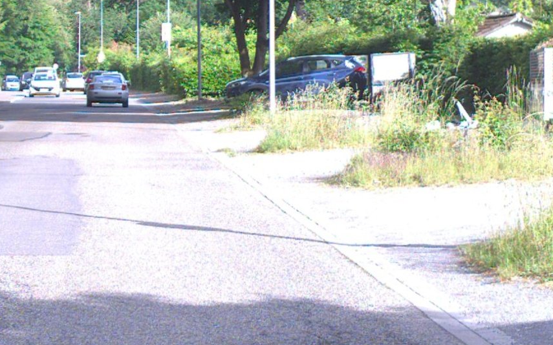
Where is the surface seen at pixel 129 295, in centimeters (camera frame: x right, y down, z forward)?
(-87, 73, 1314)

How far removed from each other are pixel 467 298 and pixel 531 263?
1.49 meters

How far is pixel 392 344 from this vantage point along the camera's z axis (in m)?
11.2

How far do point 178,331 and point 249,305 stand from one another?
1.34 m

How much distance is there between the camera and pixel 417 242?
17488 mm

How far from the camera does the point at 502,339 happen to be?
11.5m

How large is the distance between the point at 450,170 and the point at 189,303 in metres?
12.3

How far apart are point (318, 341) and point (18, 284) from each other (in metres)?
3.16

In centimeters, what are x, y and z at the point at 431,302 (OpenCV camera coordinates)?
(92, 77, 1325)

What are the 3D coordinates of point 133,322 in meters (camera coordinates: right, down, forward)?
(-0.76, 0.79, 11.71)

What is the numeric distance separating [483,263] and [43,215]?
18.4 feet

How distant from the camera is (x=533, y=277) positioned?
1434cm

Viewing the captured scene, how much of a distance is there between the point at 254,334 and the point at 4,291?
2.47 metres

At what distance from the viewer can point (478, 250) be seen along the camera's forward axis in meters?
16.6

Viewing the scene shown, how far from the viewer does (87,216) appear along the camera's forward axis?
20.0m

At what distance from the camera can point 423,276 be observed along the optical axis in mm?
14960

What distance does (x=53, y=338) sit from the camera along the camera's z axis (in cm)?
1091

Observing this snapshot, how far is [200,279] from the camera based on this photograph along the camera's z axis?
1430 centimetres
